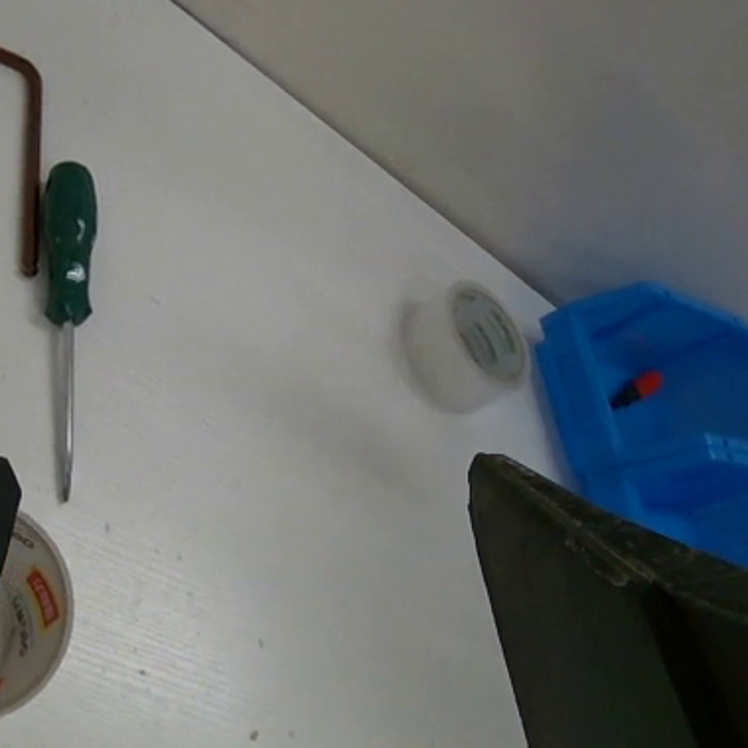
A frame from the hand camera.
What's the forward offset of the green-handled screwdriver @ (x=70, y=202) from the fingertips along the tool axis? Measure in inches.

10.6 inches

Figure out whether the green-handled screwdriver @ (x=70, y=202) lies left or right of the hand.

left

